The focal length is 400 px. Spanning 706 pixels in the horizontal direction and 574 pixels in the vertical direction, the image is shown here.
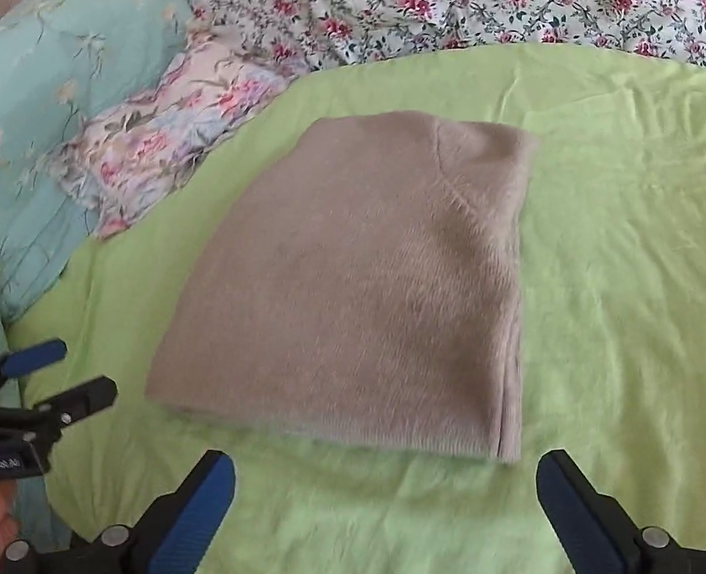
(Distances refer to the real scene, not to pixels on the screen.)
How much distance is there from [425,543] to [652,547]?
11.9 cm

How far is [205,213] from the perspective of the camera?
0.463 m

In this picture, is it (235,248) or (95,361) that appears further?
(95,361)

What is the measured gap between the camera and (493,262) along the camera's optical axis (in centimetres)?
18.1

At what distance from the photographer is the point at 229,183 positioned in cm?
49.2

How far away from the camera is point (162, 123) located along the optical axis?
1.859ft

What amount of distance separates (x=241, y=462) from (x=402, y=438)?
108 mm

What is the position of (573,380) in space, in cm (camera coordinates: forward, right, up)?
(17.8, 11.4, -4.6)

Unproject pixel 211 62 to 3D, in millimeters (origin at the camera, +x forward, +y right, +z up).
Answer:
(600, -258, 412)

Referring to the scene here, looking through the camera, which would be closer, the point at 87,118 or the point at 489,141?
the point at 489,141

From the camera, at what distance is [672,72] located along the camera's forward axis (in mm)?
323

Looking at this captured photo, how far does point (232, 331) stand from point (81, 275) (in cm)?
43.0

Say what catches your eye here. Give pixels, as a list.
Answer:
- turquoise quilt (3, 132)

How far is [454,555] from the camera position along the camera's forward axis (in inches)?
5.48

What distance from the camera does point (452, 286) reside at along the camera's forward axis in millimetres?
187

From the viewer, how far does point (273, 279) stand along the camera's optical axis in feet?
0.768

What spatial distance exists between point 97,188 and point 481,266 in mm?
657

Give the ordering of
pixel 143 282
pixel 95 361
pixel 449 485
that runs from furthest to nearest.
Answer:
pixel 143 282
pixel 95 361
pixel 449 485
